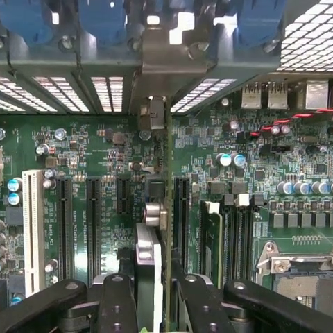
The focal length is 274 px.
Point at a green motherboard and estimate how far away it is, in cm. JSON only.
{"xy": [99, 149], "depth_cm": 19.1}
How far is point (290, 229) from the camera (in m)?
0.200
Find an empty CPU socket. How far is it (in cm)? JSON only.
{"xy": [300, 277], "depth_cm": 20.0}
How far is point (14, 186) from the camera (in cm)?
18.2
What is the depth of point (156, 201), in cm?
14.0
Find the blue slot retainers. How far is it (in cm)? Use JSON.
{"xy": [96, 20], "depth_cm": 7.1}
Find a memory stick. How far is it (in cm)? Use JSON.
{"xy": [212, 239], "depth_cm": 18.0}
